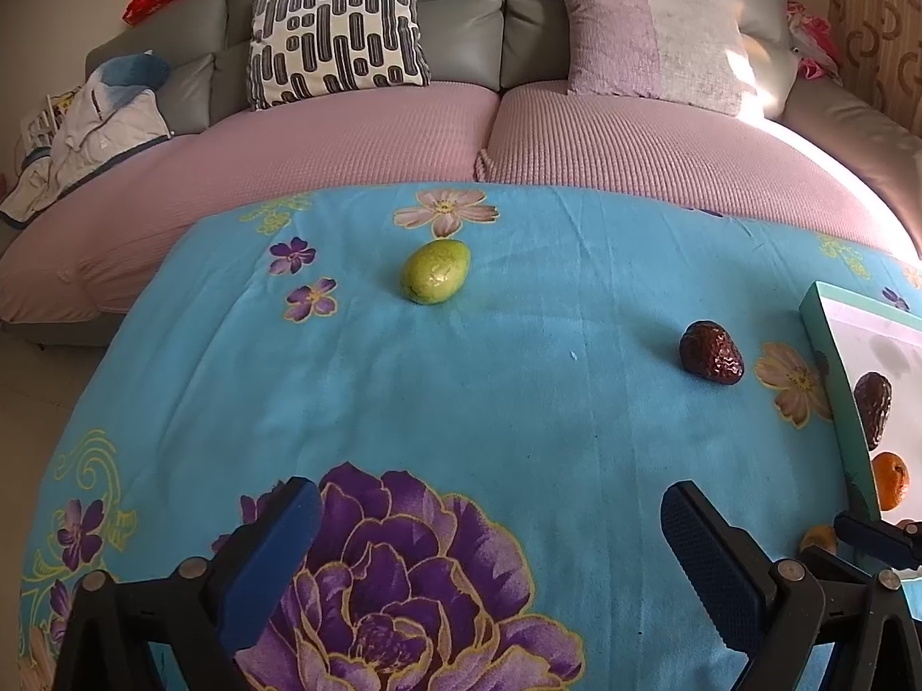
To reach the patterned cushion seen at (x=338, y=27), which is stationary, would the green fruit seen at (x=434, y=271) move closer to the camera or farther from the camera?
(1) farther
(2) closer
1
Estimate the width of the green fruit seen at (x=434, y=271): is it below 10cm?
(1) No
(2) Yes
2
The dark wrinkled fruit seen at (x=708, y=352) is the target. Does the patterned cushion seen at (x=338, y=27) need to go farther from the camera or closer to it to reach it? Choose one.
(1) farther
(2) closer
2
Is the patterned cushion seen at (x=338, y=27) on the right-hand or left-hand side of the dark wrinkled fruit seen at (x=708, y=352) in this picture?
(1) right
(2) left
2
